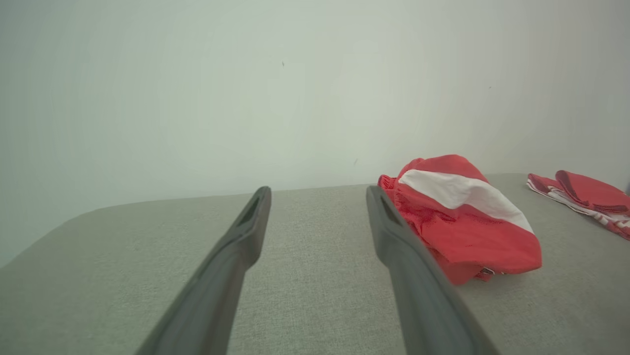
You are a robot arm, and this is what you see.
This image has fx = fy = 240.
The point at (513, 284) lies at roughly 26.2 cm from the camera.
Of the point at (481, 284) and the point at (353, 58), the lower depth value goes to the point at (481, 284).
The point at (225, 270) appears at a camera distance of 7.1 cm.
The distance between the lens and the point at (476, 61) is 61.1 cm.
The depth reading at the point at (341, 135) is 63.0 cm.
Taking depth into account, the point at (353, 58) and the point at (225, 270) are 60.5 cm apart.
